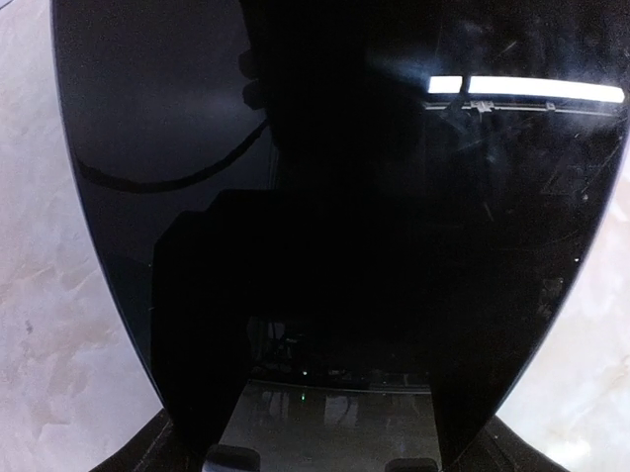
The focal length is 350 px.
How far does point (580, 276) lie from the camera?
3.92 inches

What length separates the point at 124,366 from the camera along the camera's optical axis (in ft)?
0.334

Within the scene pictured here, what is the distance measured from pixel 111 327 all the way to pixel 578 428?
17.6 centimetres

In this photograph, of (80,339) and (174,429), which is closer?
(174,429)

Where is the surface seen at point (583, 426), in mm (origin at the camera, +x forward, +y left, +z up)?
(91, -102, -73)

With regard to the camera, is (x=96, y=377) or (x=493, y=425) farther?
(x=96, y=377)

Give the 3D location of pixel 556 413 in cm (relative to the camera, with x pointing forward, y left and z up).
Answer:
(9.3, -8.7, -6.4)

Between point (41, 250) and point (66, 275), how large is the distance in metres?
0.019

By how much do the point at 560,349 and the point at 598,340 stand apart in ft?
0.066

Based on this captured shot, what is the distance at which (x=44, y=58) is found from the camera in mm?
124

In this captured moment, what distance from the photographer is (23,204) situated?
0.369ft

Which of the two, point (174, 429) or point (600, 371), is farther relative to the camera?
point (600, 371)

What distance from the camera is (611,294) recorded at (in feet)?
0.321

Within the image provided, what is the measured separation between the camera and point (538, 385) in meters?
0.095

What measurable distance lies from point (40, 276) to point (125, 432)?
68 mm

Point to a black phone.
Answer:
(335,196)

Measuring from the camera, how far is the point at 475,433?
6.9 centimetres

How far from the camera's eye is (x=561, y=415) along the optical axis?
93 mm
